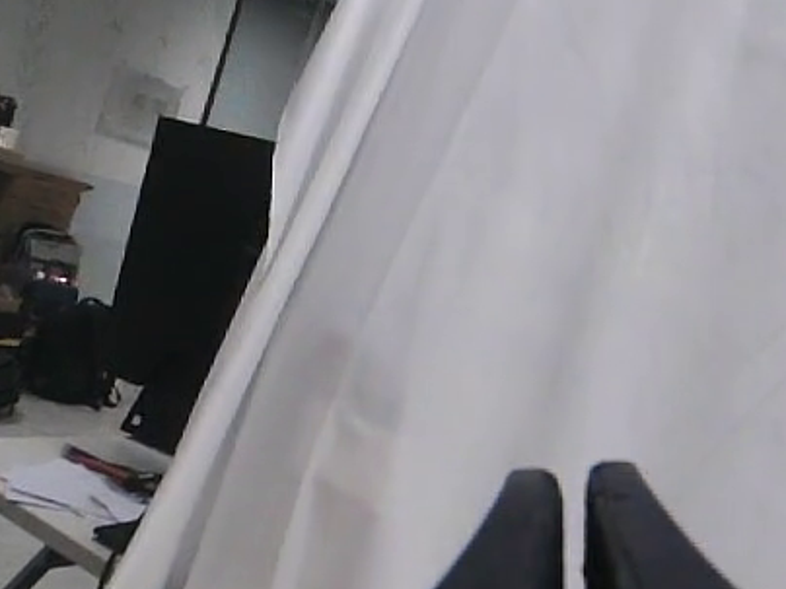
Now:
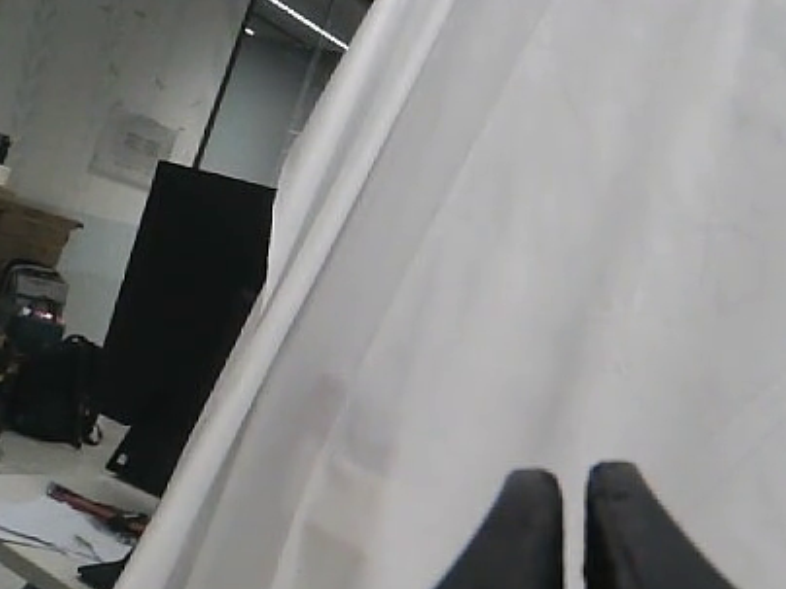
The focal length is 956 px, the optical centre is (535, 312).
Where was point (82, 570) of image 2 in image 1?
[98, 531]
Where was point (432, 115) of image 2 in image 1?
[431, 61]
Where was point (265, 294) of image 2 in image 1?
[268, 250]
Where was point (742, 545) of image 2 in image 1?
[755, 494]
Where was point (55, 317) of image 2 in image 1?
[69, 280]
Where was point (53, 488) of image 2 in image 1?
[68, 450]
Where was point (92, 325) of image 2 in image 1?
[103, 287]
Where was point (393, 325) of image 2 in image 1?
[397, 279]
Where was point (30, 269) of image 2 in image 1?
[42, 232]
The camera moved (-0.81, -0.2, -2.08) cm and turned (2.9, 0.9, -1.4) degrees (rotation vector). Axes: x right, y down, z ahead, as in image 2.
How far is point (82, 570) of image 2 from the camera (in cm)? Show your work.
In image 1: (98, 531)
Lens distortion: small
With the camera's turn undone = (98, 531) rotated by (-2.9, -0.9, 1.4) degrees = (68, 573)
Parallax in x = 68 - 82 = -14 px
Pixels from centre = 68 - 535 = -467 px
Depth = (focal length * move right - pixels from centre * move ahead) / parallax = (956 * (-0.81) - (-467) * (-2.08)) / (-14) = (-774.36 - 971.36) / (-14) = -1745.72 / (-14) = 124.7 cm
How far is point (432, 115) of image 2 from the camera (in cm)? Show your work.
In image 1: (431, 61)
Lens distortion: small
With the camera's turn undone = (431, 61) rotated by (-2.9, -0.9, 1.4) degrees = (423, 109)
Parallax in x = 423 - 432 = -9 px, too small to triangulate
Depth ~ 106.2 cm
